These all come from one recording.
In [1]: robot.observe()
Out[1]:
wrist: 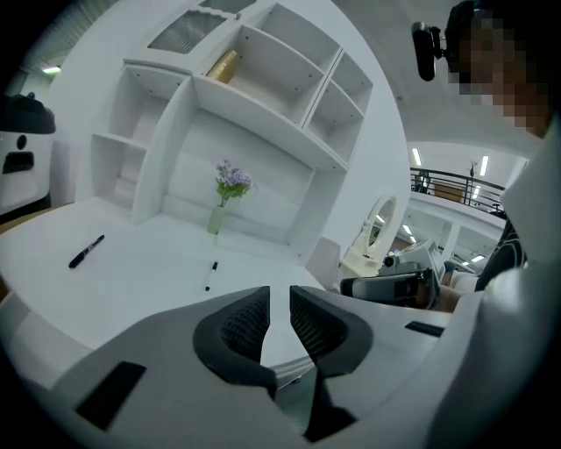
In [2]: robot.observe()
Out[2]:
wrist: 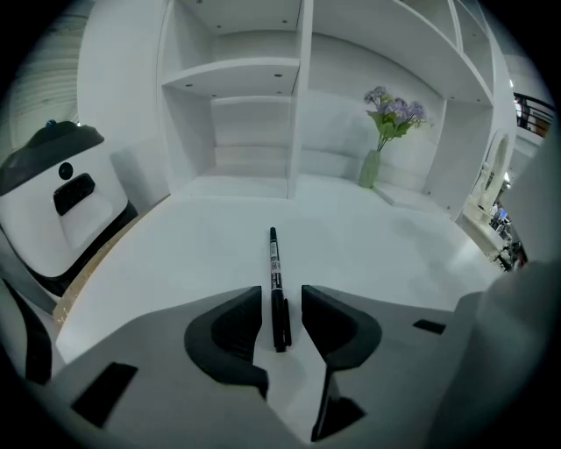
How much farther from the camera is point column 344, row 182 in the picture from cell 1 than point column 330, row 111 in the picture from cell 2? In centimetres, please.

22.7cm.

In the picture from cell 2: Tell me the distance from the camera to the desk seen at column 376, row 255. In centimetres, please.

Around 17.3cm.

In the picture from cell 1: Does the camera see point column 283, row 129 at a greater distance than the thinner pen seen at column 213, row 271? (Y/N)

Y.

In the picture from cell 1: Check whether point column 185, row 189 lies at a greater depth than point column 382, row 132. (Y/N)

N.

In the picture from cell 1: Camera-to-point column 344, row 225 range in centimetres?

Around 105.5cm.

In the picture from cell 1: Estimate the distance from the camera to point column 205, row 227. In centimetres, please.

Around 58.8cm.

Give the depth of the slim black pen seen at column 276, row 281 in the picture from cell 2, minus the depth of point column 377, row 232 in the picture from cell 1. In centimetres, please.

-126.1cm.

